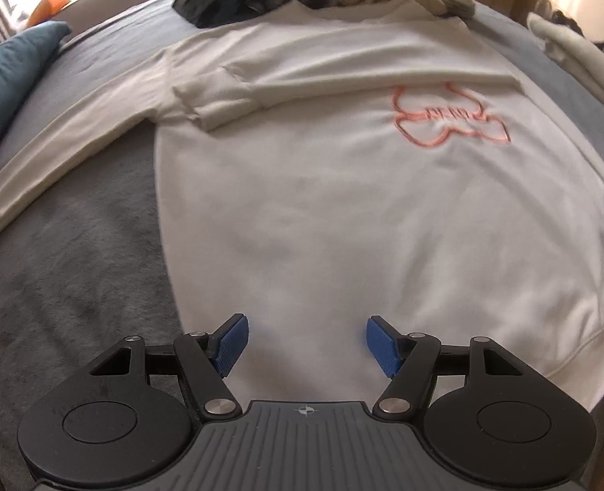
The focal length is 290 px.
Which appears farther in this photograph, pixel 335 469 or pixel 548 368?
pixel 548 368

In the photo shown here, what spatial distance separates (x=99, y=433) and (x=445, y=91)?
35.9 cm

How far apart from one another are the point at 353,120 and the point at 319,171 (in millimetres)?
66

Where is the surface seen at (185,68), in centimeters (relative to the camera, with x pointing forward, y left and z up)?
(29.0, 14.2, 21.5)

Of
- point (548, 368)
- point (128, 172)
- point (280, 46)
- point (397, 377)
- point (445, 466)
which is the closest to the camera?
point (445, 466)

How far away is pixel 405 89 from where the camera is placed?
256 millimetres

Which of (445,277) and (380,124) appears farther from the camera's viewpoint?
(380,124)

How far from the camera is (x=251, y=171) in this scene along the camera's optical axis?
0.693ft

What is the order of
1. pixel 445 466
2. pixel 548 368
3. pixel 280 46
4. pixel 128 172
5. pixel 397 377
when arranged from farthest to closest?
pixel 280 46 > pixel 128 172 > pixel 548 368 > pixel 397 377 > pixel 445 466

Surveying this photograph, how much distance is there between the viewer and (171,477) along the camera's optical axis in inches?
1.47

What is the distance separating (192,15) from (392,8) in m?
0.35

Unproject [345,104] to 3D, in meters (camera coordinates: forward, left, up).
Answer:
(0.244, -0.039, 0.127)

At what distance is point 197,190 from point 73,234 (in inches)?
4.82

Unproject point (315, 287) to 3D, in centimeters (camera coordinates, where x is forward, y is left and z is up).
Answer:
(17.1, -0.8, -2.5)

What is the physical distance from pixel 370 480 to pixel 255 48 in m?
0.39

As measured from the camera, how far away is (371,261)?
6.99 inches

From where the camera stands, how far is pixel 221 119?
0.24 m

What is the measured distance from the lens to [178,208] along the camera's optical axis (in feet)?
0.66

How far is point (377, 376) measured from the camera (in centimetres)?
14.8

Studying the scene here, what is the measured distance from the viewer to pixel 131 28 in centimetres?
46.8

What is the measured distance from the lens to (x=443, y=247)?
0.18 m

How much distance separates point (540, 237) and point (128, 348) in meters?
0.27
